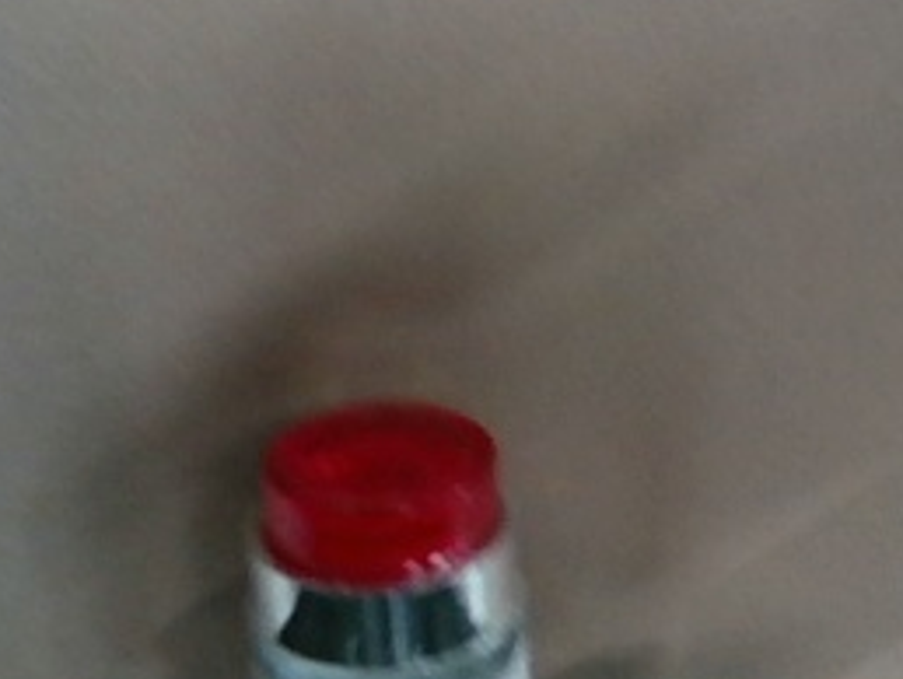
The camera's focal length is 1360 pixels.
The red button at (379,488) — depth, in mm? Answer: 129 mm
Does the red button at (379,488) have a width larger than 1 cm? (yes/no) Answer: yes
